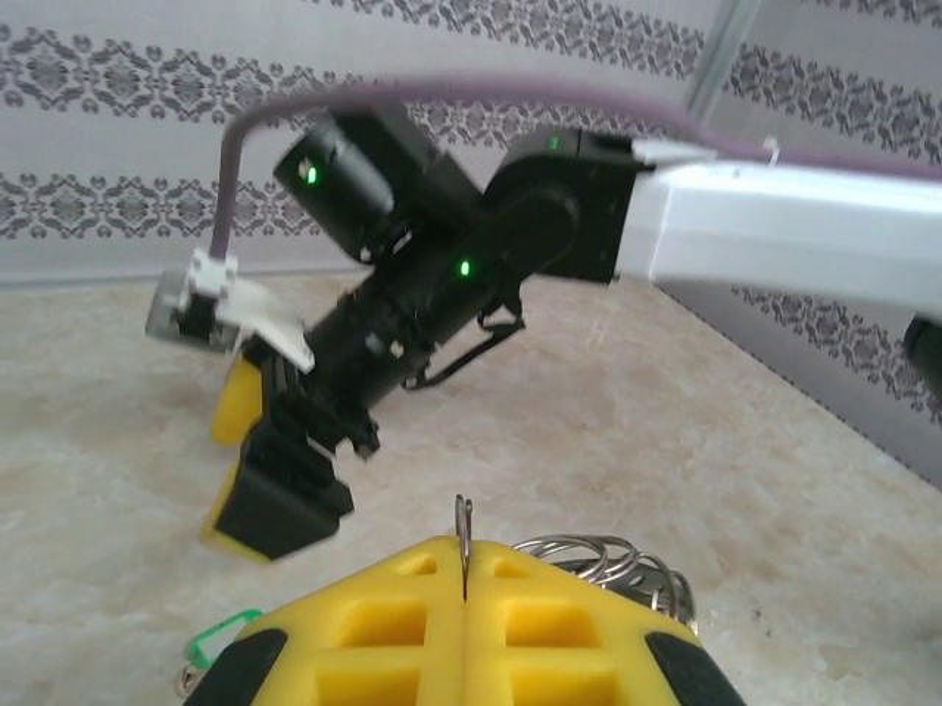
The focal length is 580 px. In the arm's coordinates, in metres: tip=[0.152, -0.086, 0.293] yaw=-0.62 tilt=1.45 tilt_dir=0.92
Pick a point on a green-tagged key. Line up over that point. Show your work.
Green-tagged key: pixel (203, 647)
Where the gripper would land: below the image
Gap right in the image ~ -0.091 m
Gap up in the image ~ 0.133 m
Image right, in the arm's axes = (cos(yaw), sin(yaw)) = (cos(-0.62), sin(-0.62)) = (0.814, -0.581)
Image up, in the arm's axes = (-sin(yaw), cos(yaw)) = (0.581, 0.814)
Move = gap right * image right + gap up * image up = -0.091 * (0.814, -0.581) + 0.133 * (0.581, 0.814) = (0.003, 0.161) m
Target = tip + move = (0.152, -0.086) + (0.003, 0.161) = (0.155, 0.075) m
Distance to move = sqrt(0.003**2 + 0.161**2) = 0.161 m
Lined up to begin with (within 0.02 m)? 0.161 >= 0.02, so no
